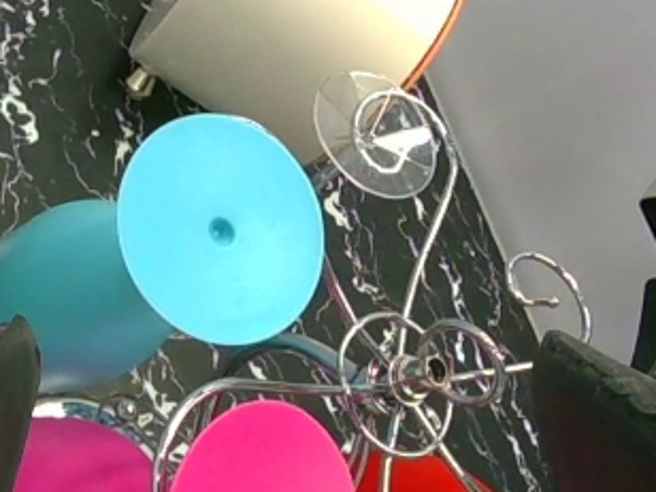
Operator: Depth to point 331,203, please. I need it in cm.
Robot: 82.1 centimeters or so.
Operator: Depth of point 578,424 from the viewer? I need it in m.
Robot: Looks like 0.125 meters.
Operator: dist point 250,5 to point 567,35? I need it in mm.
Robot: About 493 millimeters.
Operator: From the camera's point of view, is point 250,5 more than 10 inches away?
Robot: yes
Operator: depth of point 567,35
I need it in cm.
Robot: About 94.4 centimeters from the camera.
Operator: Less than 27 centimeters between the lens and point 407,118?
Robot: no
